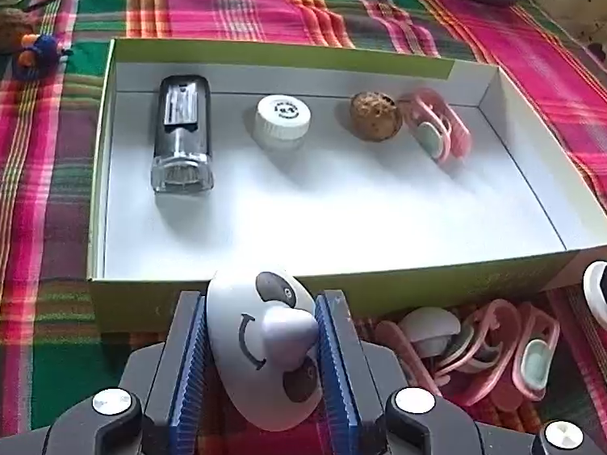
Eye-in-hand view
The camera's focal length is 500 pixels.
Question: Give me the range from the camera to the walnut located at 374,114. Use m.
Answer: Approx. 0.254 m

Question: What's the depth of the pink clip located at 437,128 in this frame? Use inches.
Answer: Approx. 10.5 in

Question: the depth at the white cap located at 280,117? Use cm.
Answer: Approx. 24.2 cm

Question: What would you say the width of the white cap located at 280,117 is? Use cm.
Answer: Approx. 2.7 cm

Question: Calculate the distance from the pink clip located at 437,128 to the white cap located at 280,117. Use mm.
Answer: Approx. 93 mm

